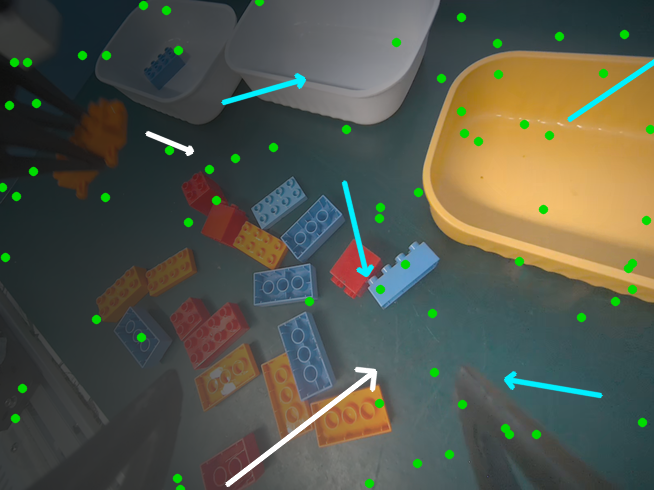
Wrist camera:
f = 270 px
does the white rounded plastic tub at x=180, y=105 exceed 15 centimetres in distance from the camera yes
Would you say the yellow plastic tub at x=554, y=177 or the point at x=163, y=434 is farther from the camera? the yellow plastic tub at x=554, y=177
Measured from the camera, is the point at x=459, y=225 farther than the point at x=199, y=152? no
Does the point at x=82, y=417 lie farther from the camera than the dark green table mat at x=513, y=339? yes
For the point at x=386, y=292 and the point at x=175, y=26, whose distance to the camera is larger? the point at x=175, y=26
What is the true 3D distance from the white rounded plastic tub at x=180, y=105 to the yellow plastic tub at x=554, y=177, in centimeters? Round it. about 44 centimetres
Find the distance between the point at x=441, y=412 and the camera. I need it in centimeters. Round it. about 24 centimetres
